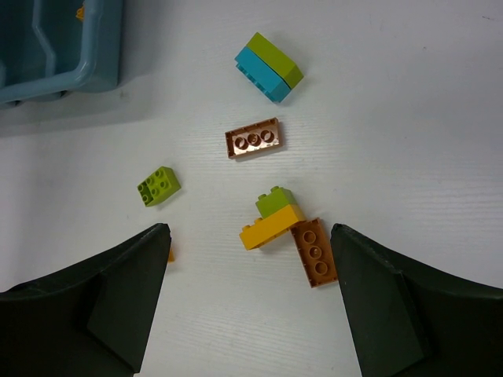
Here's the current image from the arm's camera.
The estimated depth of the yellow-orange lego seen at (x=268, y=228) from the camera is 31 centimeters.
The width across the yellow-orange lego seen at (x=268, y=228) works out to 2 centimeters.
The true width of the lime brick seen at (x=273, y=56) is 2 centimeters.
The actual length of the yellow-orange lego seen at (x=268, y=228) is close to 7 centimeters.
The lime brick seen at (x=273, y=56) is at a depth of 32 centimeters.
